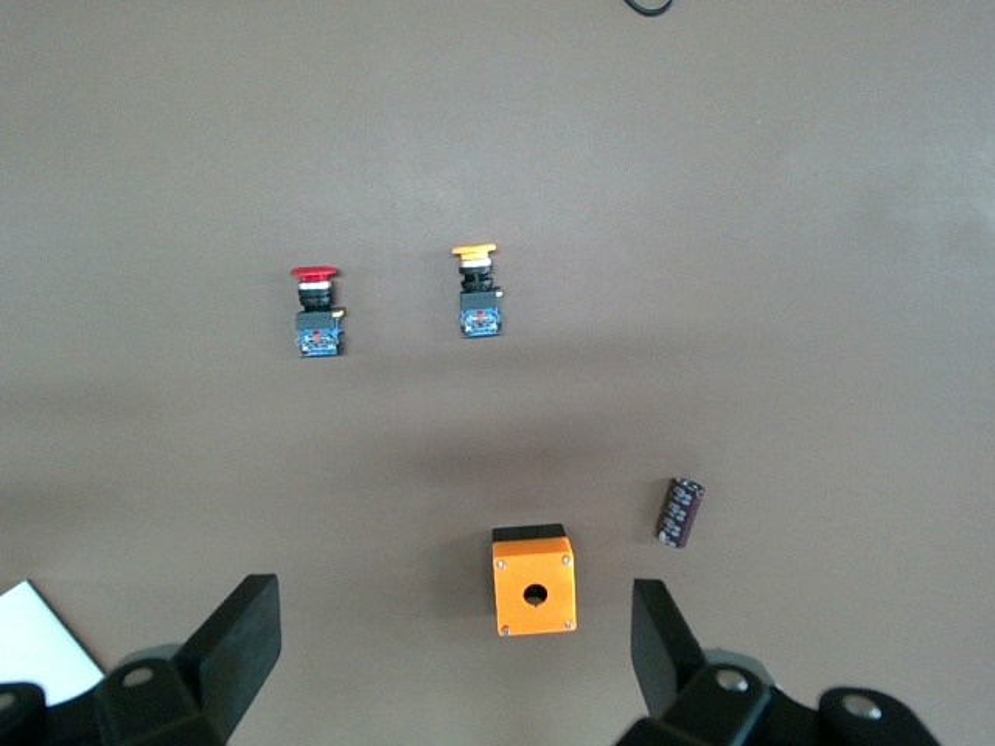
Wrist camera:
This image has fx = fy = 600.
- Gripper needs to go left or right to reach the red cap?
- left
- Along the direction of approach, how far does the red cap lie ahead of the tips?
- 36.6 centimeters
